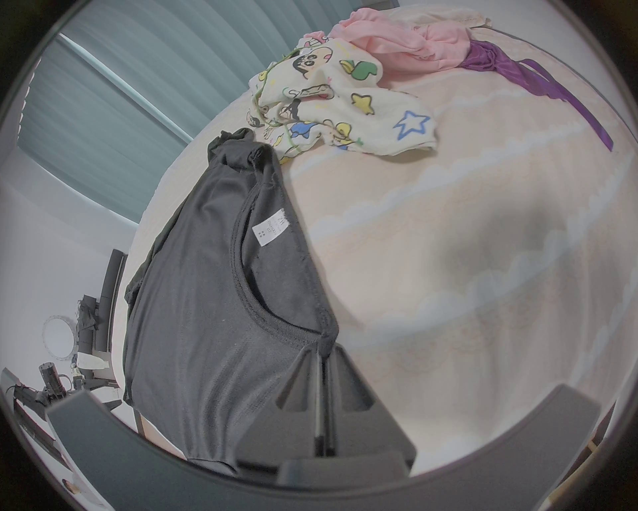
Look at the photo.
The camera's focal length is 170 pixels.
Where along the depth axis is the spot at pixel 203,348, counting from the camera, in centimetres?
approximately 12.2 centimetres

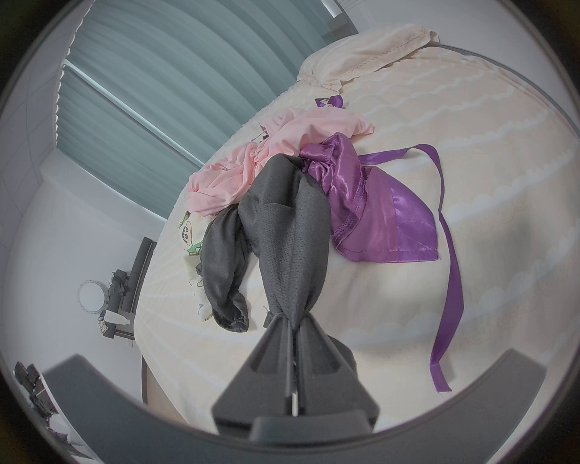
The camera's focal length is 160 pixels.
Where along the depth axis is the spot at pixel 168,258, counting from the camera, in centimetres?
approximately 62.3 centimetres

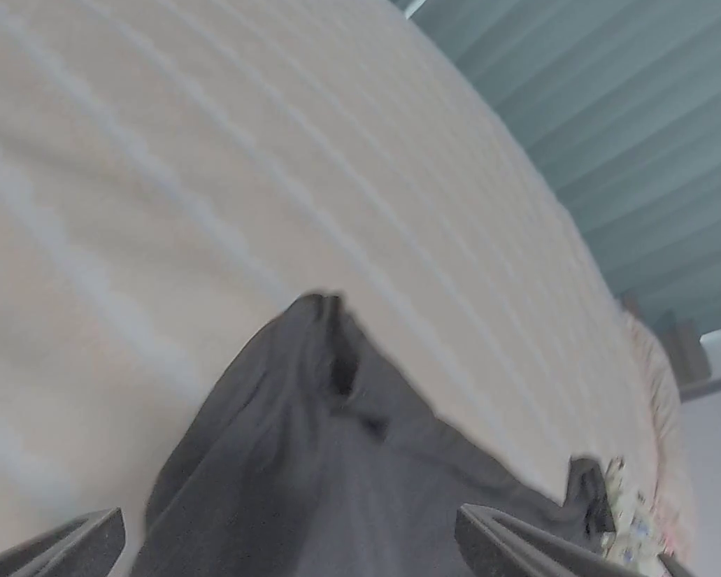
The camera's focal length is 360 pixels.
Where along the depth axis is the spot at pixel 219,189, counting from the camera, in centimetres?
approximately 20.7 centimetres

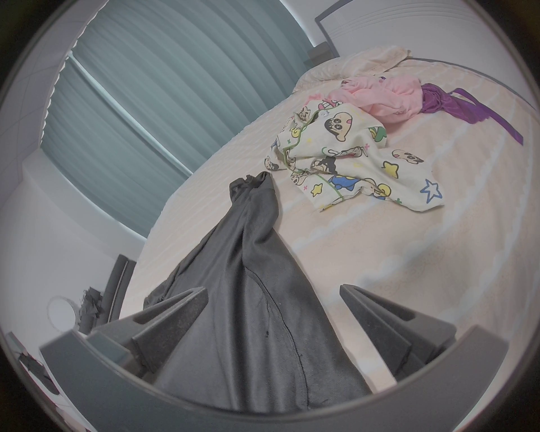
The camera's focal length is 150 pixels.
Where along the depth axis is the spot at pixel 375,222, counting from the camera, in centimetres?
approximately 14.5 centimetres

